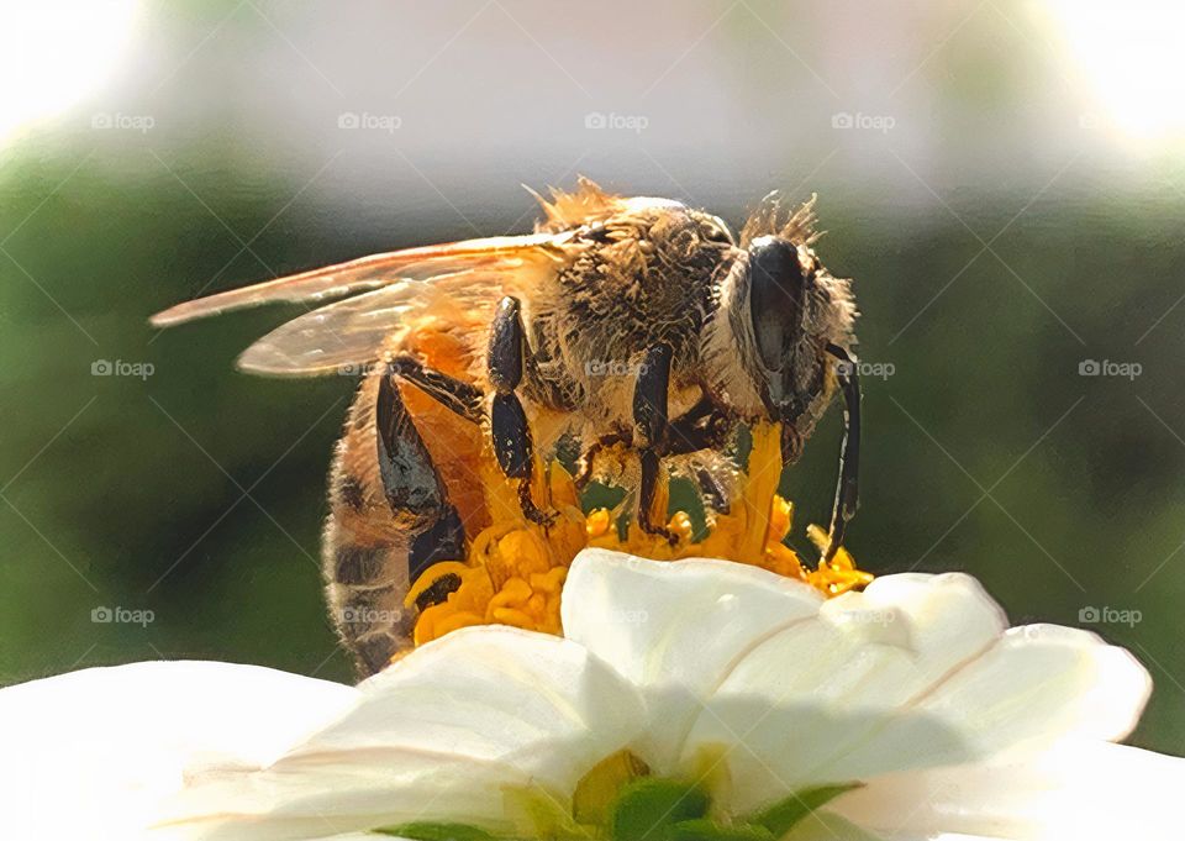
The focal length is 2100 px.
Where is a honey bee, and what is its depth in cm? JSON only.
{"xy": [552, 371], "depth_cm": 4.1}
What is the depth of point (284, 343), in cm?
4.3
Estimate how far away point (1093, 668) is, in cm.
3.5
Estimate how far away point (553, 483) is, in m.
0.041
